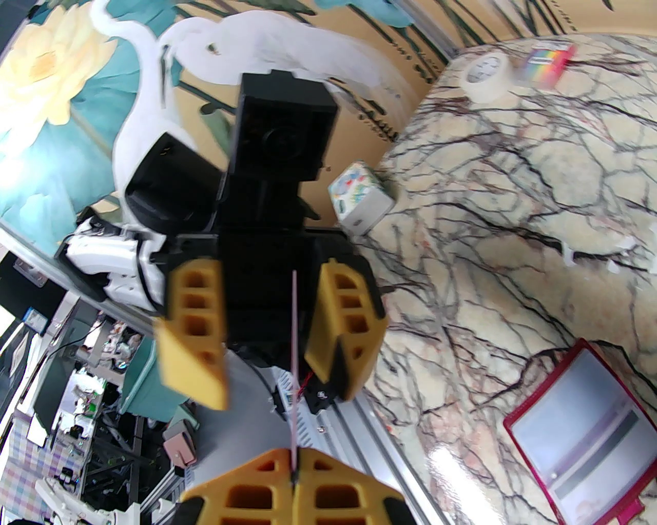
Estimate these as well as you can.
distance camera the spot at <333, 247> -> 177mm
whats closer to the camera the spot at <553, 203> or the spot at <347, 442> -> The spot at <553, 203>
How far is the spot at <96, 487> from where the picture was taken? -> 2352mm
